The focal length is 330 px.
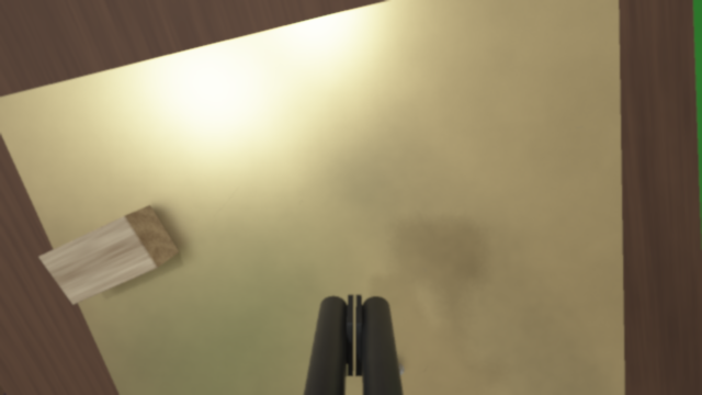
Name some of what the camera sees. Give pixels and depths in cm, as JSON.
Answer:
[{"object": "block", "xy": [110, 255], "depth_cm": 21.7}]

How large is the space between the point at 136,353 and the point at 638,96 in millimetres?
403

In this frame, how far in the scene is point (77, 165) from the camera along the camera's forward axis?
231mm

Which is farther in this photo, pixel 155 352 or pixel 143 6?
pixel 155 352

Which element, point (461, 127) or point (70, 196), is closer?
point (461, 127)

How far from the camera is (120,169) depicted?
23.0 centimetres

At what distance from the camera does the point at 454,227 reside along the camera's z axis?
22.9cm

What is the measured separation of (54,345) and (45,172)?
0.145m

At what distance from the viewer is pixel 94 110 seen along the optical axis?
22.0 centimetres

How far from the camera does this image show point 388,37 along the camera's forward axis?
20.1 cm

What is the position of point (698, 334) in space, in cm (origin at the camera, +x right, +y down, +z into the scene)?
(25.2, 9.9, 24.1)

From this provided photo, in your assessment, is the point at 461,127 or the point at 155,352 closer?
the point at 461,127

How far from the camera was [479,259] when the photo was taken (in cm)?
23.4

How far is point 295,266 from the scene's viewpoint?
0.242m

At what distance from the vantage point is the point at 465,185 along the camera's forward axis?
8.71 inches

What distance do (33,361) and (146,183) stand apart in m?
0.195

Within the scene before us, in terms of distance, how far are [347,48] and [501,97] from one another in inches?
3.96

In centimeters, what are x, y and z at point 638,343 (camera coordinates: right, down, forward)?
(21.3, 10.8, 24.5)
